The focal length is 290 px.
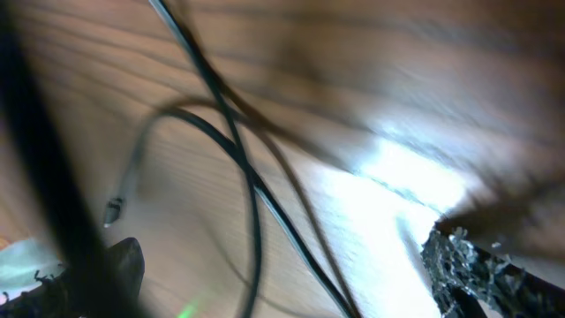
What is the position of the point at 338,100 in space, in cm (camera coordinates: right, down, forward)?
(1.8, -1.8, 8.9)

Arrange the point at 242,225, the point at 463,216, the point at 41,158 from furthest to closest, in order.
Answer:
the point at 41,158 → the point at 242,225 → the point at 463,216

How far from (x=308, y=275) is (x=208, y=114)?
91 mm

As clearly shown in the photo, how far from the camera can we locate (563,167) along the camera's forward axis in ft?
0.217

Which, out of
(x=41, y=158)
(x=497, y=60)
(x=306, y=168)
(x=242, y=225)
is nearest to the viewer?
(x=497, y=60)

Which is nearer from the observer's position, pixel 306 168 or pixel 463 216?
pixel 463 216

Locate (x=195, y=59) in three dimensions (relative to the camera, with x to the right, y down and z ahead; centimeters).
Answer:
(-3.4, -3.9, 11.4)

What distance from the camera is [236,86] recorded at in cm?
10.9

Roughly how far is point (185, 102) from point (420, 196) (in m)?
0.103

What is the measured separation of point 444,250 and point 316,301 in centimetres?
8.7

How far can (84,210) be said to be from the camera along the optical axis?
0.315m

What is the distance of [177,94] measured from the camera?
0.131 metres

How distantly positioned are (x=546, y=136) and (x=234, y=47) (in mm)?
92

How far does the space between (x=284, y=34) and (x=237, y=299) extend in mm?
183

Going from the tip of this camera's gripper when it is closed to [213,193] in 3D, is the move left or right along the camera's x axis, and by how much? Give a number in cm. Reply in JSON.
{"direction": "left", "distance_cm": 3.5}

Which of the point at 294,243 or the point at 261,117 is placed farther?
the point at 294,243

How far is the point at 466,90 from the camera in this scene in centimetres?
7.0

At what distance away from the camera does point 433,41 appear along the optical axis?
0.068 metres

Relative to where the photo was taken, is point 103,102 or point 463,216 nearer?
point 463,216

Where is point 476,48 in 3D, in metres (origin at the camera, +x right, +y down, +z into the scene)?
(0.045, -0.025, 0.065)

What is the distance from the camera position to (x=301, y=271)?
14.4 cm

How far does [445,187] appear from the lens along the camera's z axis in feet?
0.275

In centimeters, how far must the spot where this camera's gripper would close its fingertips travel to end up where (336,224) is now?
3.2

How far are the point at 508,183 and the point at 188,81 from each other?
117 mm

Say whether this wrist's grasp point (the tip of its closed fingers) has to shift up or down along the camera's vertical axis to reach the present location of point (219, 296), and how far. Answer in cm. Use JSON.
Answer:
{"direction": "down", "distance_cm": 7.1}

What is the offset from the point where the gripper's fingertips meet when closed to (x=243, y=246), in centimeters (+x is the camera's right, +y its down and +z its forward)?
(-2.1, 1.5, 6.8)

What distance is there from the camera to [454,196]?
8.4 cm
